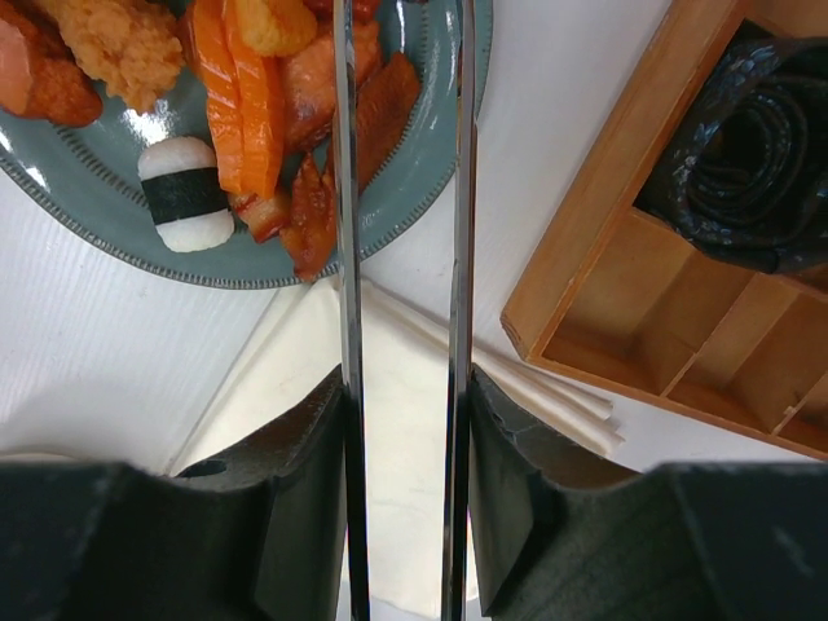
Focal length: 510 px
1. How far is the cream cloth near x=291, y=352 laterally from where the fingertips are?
Left by 2.5 inches.
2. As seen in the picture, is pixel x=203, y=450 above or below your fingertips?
Below.
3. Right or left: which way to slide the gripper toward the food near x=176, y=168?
Left.
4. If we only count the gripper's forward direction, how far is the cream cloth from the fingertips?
2.9 inches.
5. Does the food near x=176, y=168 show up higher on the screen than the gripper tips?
Yes.
